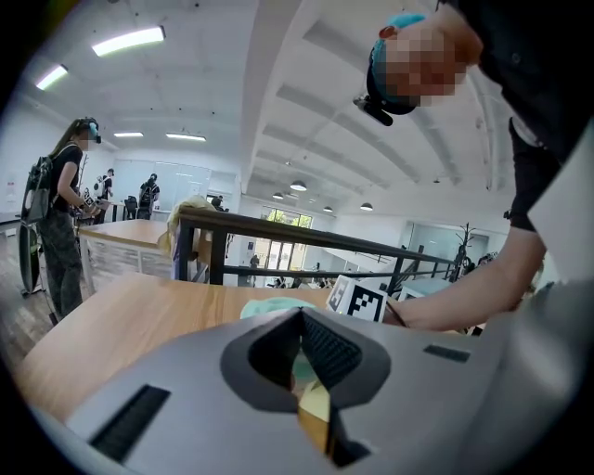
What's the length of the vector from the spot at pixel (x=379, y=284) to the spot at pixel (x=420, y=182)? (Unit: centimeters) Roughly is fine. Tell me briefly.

Between the spot at pixel (x=379, y=284) and the spot at pixel (x=420, y=182), the distance is 410cm.

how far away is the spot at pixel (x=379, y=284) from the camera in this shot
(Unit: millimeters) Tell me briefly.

In this image, the depth of the spot at pixel (x=379, y=284) is roughly 3818mm.

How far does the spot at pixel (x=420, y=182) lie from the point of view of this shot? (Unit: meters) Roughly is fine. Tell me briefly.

The camera is separated from the spot at pixel (x=420, y=182) by 4.00m.

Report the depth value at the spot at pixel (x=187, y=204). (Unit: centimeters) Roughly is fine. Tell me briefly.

In this image, the depth of the spot at pixel (x=187, y=204) is roughly 46cm.

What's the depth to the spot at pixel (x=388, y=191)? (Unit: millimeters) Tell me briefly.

The range from the camera to the spot at pixel (x=388, y=191) is 5166mm.

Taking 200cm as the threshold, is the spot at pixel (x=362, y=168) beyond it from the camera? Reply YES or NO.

YES.

